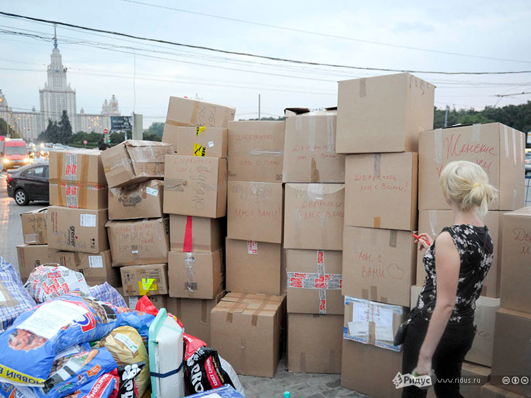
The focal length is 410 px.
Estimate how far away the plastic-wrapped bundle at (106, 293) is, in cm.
327.7
